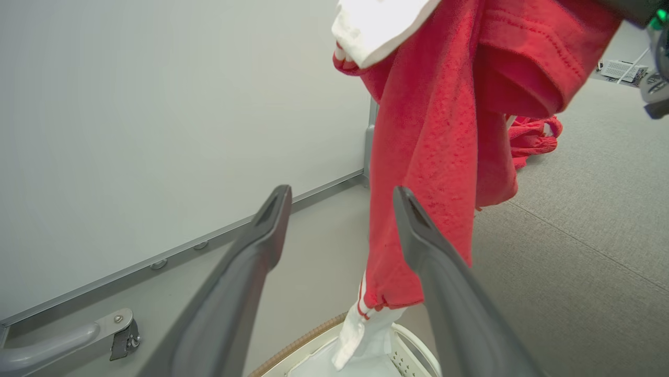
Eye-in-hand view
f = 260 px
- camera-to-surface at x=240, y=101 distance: 536mm.
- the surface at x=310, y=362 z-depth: 389mm.
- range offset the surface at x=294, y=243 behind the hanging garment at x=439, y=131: 582mm.
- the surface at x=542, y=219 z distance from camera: 344mm.
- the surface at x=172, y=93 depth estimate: 453mm.
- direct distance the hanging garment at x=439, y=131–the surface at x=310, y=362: 415mm.
